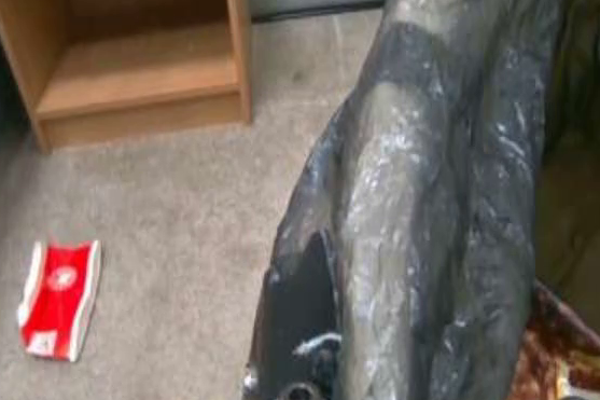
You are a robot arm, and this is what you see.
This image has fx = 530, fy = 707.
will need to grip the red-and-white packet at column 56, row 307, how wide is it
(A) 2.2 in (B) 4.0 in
(B)
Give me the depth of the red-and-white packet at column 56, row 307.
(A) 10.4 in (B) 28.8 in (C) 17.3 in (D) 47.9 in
(B)
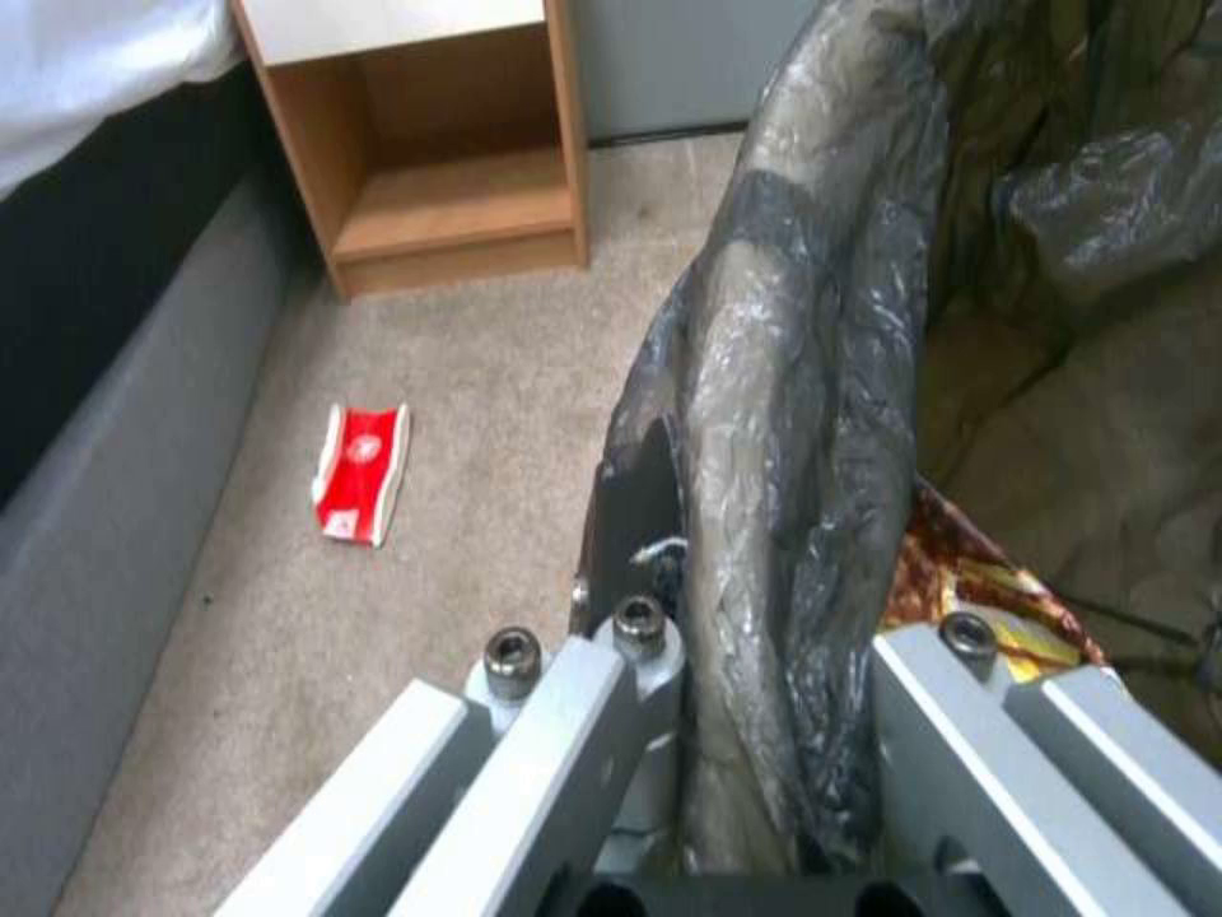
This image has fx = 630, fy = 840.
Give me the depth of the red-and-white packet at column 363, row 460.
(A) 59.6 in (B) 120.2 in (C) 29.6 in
(C)
